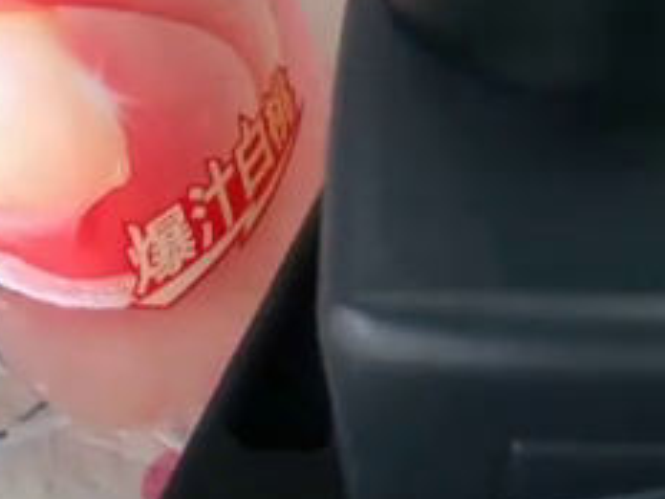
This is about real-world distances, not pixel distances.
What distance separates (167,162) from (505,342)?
77mm

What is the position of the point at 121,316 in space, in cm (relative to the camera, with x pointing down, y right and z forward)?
(0.9, -2.7, 13.1)

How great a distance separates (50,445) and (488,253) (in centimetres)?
11.8

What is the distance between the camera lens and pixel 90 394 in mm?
143

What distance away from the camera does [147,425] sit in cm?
15.3

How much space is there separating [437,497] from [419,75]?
2.8 cm

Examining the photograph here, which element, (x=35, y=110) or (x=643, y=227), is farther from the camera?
(x=35, y=110)

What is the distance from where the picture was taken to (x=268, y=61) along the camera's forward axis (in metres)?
0.127

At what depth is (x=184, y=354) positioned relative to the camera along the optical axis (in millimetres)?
141

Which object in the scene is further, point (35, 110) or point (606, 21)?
point (35, 110)

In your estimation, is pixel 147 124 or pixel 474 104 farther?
pixel 147 124

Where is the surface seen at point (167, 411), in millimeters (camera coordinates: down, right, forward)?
(25, -25, 151)

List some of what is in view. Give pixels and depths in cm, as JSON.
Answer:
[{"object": "dark bottle", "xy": [657, 265], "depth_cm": 5.1}, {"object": "pink bottle", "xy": [38, 64], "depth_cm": 10.4}]

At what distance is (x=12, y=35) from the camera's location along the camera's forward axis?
0.101 m

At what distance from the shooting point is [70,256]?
0.122m

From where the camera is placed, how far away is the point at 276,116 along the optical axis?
0.133m

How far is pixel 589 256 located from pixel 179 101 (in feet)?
0.247

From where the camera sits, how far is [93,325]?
131mm
